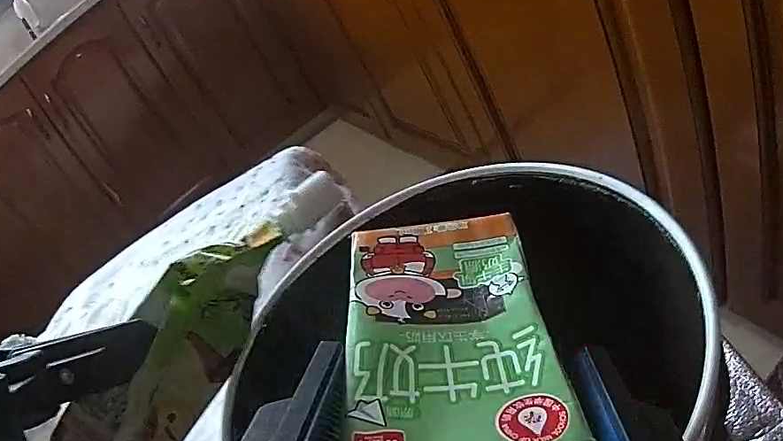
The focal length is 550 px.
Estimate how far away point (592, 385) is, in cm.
10.5
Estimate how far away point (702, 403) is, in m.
0.139
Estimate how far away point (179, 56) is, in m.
1.360
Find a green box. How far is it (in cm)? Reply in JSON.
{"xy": [469, 436], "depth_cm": 9.6}
